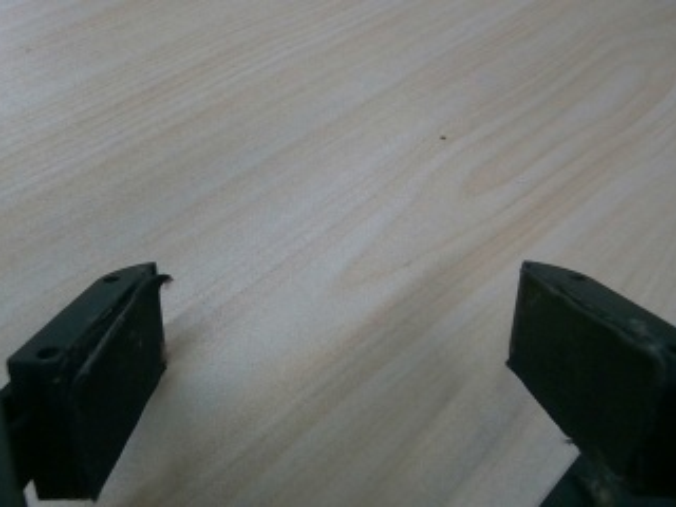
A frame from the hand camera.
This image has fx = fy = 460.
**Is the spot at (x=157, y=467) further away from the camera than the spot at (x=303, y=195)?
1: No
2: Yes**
1

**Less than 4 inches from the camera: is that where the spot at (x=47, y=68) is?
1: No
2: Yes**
1

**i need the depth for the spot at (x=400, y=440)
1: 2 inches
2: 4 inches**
2

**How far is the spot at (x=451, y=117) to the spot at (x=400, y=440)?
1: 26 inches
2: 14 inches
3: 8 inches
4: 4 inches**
4

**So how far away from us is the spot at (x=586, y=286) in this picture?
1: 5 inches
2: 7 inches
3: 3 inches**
3

